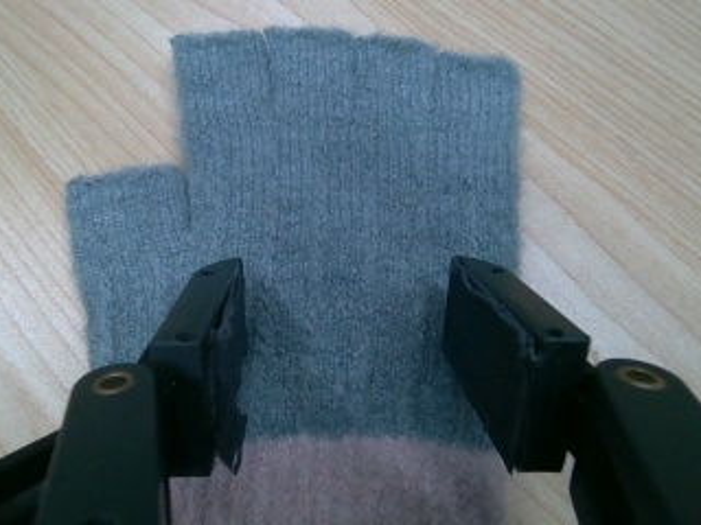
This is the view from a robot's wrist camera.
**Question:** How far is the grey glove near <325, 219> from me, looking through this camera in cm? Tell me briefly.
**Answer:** Approximately 10.1 cm.

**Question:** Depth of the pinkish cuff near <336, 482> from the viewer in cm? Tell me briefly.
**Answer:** Maybe 10.5 cm.

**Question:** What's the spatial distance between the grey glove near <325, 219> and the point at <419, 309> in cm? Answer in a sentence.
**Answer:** I'd say 2.7 cm.

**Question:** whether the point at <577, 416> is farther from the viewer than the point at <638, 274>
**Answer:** no

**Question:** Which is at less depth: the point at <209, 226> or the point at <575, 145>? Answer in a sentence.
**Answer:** The point at <209, 226> is nearer.

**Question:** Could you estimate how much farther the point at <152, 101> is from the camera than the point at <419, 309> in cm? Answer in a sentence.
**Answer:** The point at <152, 101> is farther by 2.7 cm.

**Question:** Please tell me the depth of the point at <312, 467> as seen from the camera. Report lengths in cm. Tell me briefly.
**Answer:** About 10.6 cm from the camera.

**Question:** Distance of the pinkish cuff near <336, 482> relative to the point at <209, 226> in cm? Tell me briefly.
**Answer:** Around 6.3 cm, point to point.

